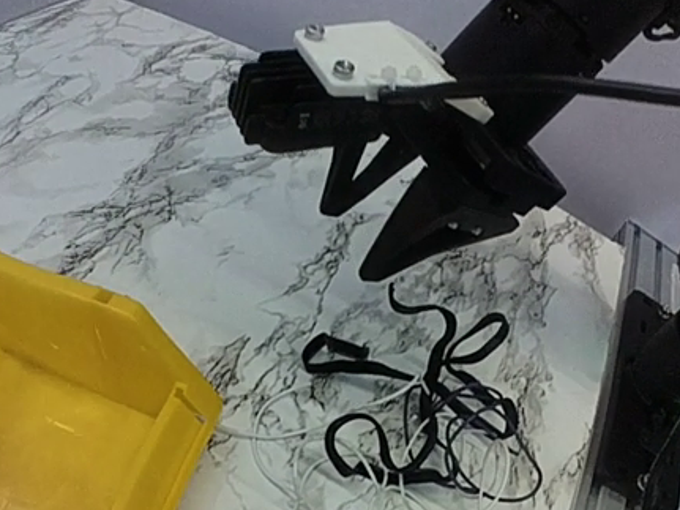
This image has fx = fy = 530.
Measured from the camera, the spot at 127,349 is 213 millimetres away.
Along the optical axis, the spot at 56,321 is offset behind the spot at 658,0 by 38 millimetres.
From the spot at 478,247 to the spot at 127,349 it is 278 millimetres.
In this image, the depth of the spot at 358,41 is roughly 184 millimetres.
Comparing the spot at 478,247 and the spot at 676,218, the smaller distance from the camera belongs to the spot at 478,247.
Relative to the camera, the spot at 308,485 sits at a depth of 244 millimetres.
The distance of the spot at 658,0 from the spot at 308,485 is about 272 millimetres.
